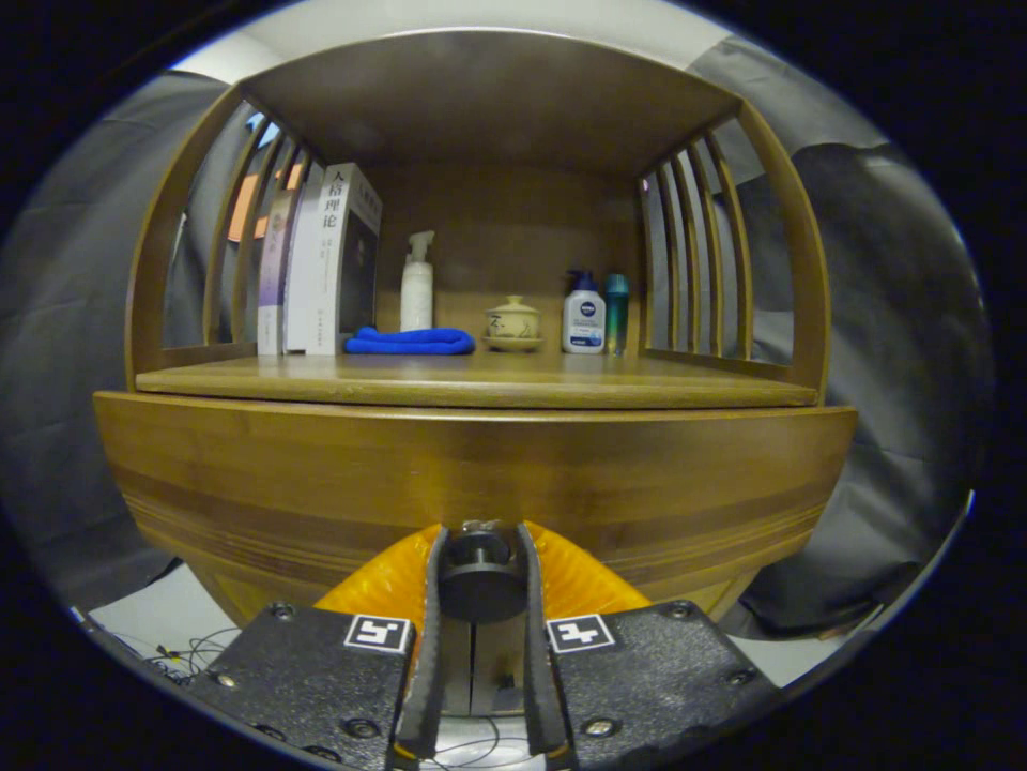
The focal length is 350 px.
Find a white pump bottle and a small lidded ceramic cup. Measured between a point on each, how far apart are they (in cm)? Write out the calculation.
White pump bottle: at (417, 284), depth ≈ 44.8 cm
Small lidded ceramic cup: at (512, 321), depth ≈ 43.0 cm
Offset across the image ≈ 14.5 cm
Depth offset = 44.8 - 43.0 = 1.8 cm
Straight-line distance = sqrt(offset across the image^2 + depth offset^2) = sqrt(14.5^2 + 1.8^2) = 14.6 cm
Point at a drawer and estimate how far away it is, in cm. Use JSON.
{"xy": [479, 482], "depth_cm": 14.2}
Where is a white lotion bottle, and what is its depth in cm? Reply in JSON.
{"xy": [583, 315], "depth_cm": 47.5}
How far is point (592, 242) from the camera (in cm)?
49.1
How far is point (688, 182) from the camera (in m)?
0.33
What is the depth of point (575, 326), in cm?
47.9
